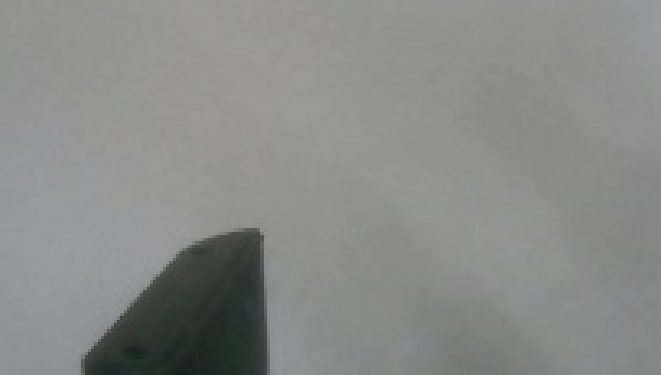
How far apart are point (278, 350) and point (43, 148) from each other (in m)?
0.073

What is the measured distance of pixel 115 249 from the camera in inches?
6.38

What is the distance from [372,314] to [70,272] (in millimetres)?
67

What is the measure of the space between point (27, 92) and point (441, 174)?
0.099m

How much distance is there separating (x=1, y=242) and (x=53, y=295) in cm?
1.7

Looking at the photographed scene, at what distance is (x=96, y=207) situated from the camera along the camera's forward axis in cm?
16.6

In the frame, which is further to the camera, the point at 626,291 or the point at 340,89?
the point at 340,89

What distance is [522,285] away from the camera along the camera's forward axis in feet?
0.503

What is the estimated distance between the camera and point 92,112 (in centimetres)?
17.4

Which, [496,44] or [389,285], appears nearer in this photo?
[389,285]

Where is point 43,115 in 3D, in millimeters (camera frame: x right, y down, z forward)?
(-66, -16, 175)

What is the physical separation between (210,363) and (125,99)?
4.38 inches

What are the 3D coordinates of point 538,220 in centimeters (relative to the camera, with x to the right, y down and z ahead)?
(4.8, 0.8, 15.9)

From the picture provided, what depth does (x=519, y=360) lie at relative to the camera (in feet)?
0.484

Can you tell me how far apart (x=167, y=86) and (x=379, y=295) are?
72mm

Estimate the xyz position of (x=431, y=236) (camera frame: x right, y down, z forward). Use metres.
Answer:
(0.023, 0.011, 0.159)

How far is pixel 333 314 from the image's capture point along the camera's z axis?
6.06 inches

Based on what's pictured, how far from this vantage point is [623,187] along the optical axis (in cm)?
16.0

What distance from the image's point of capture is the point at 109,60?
0.179 meters

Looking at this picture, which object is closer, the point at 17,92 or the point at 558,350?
the point at 558,350

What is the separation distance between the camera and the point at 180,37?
0.180 m
